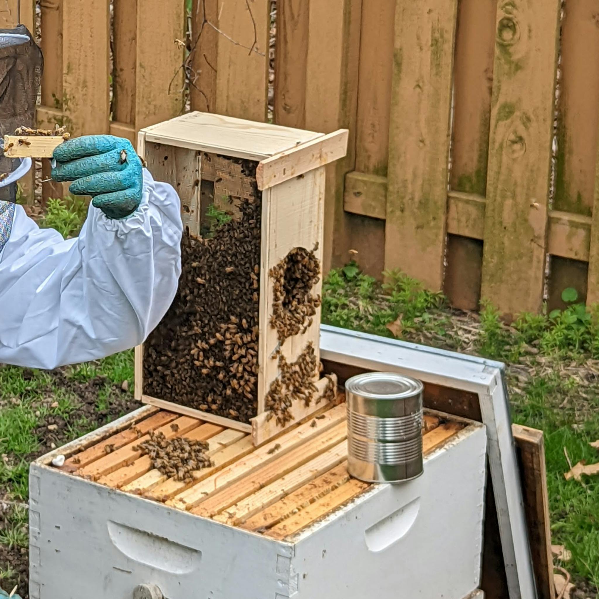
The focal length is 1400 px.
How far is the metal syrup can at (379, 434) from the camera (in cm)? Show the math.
Opposite edges: (384, 372), (384, 482)
Physical span ≈ 21.2 cm
Apparent span = 482 - 372 = 110 px
Depth = focal length × physical span / apparent span = 1400 × 21.2 / 110 = 269.8 cm
